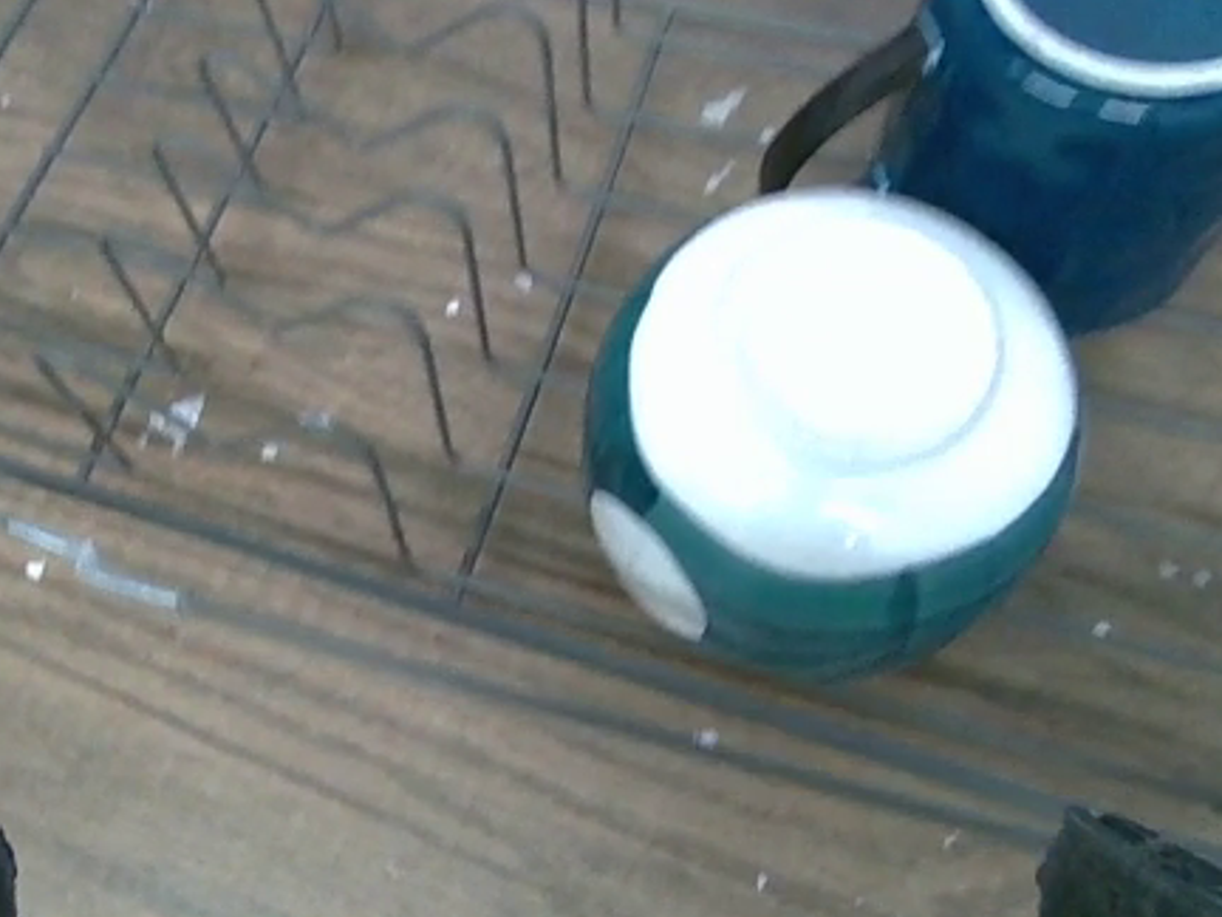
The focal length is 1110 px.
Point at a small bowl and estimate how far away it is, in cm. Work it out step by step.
Pixel: (833, 414)
Endpoints: (604, 347), (1062, 519)
Apparent size = √((1062 − 604)² + (519 − 347)²) = 489 px
Real size ≈ 10.2 cm
Distance from the camera = focal length × real size / apparent size = 1110 × 10.2 / 489 = 23.2 cm
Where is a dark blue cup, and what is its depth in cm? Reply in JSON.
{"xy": [1141, 9], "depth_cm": 22.2}
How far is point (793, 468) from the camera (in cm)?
21.8
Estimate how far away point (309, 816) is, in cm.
28.3
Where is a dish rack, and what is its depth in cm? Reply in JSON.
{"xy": [241, 182], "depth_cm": 35.7}
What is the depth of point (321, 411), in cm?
32.5
